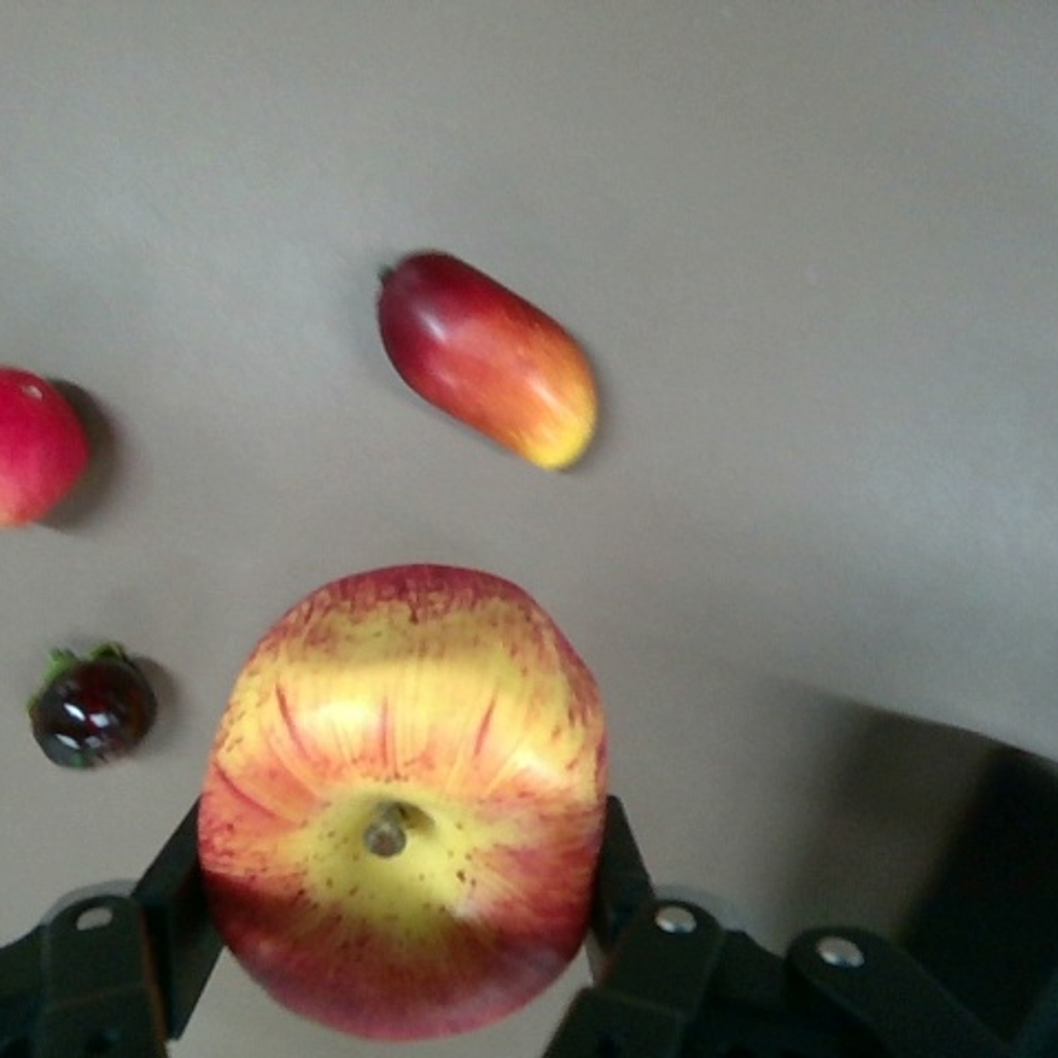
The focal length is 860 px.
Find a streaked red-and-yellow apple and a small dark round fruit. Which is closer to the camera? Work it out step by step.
Streaked red-and-yellow apple: at (402, 803), depth ≈ 12.6 cm
Small dark round fruit: at (93, 706), depth ≈ 43.5 cm
Depths: 12.6 < 43.5
Answer: streaked red-and-yellow apple
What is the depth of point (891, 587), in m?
0.433
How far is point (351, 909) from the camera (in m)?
0.124
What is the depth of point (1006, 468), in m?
0.419
